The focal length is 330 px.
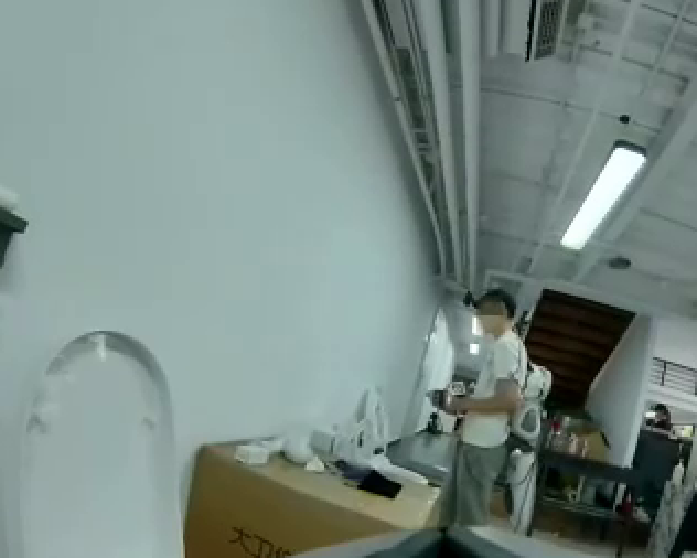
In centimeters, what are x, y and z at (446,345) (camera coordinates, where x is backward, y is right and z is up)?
(-483.7, 146.7, -97.5)

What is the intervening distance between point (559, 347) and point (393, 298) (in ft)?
7.78

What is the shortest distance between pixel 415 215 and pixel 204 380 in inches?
85.89

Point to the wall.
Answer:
[65, 71]

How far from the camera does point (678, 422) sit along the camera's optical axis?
2.28 meters

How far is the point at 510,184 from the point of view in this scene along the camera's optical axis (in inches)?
99.71

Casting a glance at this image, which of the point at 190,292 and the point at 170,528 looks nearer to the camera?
the point at 170,528

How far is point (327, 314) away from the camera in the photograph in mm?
1785

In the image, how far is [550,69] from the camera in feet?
5.19

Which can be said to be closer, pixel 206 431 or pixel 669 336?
pixel 206 431

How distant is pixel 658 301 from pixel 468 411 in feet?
9.89

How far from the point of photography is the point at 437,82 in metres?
1.62

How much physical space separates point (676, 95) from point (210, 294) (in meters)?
2.38

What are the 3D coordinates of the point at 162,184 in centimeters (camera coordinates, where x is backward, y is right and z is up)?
(-87.7, -48.3, 25.8)

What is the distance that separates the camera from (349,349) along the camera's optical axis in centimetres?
210.3

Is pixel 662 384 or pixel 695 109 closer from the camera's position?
pixel 695 109

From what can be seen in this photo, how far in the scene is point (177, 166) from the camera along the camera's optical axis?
91.1cm

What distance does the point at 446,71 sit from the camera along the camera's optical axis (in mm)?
1572
